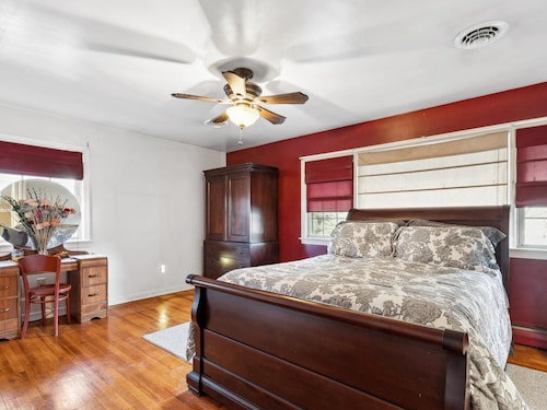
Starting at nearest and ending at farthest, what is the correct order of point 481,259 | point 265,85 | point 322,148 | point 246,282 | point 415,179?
point 246,282 < point 481,259 < point 265,85 < point 415,179 < point 322,148

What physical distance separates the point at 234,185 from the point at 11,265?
282 centimetres

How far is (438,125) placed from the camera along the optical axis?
11.2ft

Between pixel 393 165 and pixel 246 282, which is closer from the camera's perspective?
pixel 246 282

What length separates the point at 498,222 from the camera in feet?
9.15

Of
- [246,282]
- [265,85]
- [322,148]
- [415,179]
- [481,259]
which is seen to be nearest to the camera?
[246,282]

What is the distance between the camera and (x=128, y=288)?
4554 mm

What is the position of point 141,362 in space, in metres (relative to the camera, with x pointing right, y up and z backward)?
(-1.13, -1.37, -2.60)

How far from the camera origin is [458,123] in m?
3.28

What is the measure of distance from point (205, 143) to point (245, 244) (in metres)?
1.93

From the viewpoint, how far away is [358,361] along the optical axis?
4.40 feet

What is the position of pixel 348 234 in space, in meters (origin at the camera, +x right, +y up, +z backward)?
(0.83, -0.33, -3.27)

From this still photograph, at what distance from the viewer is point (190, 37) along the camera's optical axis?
2.19m

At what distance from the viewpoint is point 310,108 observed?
140 inches

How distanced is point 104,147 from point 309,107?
9.50 ft

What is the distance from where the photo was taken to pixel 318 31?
2.09 meters

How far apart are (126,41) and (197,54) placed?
48 centimetres

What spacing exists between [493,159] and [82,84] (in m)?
4.12

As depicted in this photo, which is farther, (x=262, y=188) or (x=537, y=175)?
(x=262, y=188)

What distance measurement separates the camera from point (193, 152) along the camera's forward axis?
17.9 ft

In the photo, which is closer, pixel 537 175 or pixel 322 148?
pixel 537 175

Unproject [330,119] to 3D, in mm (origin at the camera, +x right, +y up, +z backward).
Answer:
(749, 1084, -3939)

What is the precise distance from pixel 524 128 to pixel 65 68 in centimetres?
420
